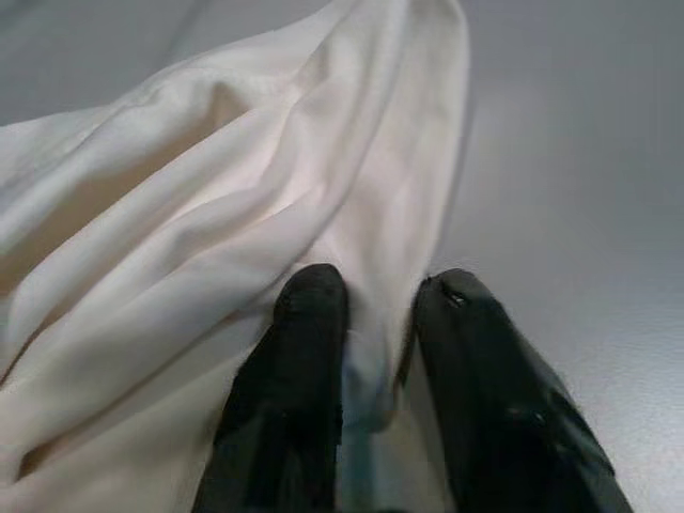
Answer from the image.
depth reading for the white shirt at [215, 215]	0.109 m
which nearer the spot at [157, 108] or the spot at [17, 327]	The spot at [17, 327]
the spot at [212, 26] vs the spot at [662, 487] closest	The spot at [662, 487]
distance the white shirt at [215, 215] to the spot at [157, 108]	0.037 m
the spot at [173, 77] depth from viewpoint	0.124 m
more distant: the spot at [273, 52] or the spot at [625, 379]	The spot at [273, 52]
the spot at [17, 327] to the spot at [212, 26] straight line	0.133 m
